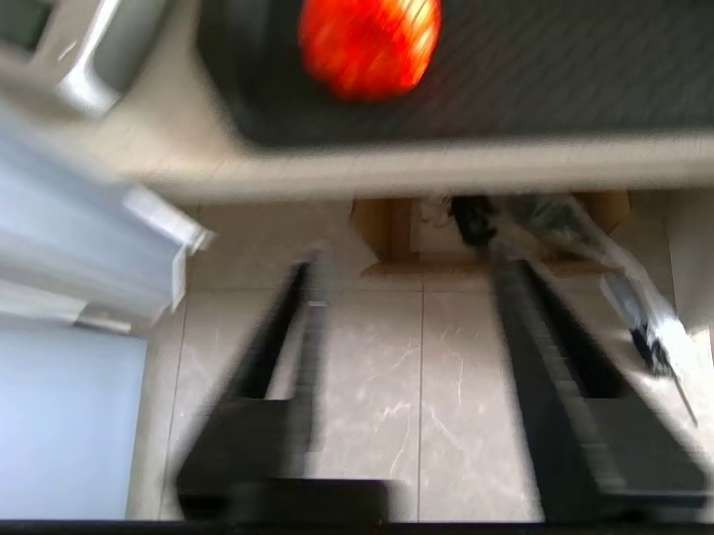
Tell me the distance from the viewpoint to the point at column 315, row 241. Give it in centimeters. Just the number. 120.9
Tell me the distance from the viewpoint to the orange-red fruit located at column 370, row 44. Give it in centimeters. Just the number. 29.8
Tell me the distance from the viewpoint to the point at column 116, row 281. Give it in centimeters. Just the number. 32.3
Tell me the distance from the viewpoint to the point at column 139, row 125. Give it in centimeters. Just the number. 37.9
